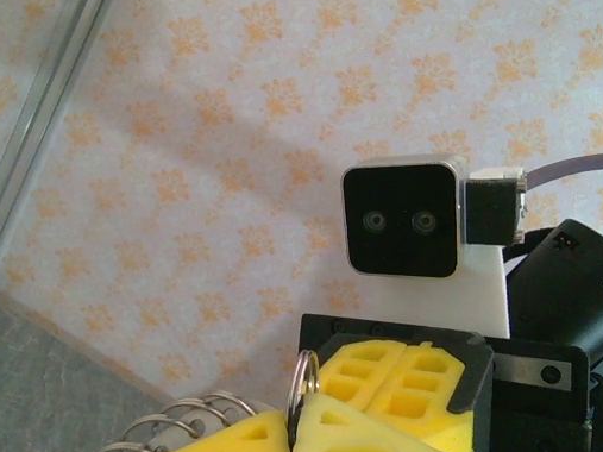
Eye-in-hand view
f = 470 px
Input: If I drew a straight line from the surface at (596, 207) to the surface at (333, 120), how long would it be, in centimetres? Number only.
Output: 35.4
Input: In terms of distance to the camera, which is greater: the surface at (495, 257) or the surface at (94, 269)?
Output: surface at (94, 269)
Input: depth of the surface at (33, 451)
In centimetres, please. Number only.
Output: 50.4
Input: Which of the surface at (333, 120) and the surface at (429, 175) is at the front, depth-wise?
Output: surface at (429, 175)
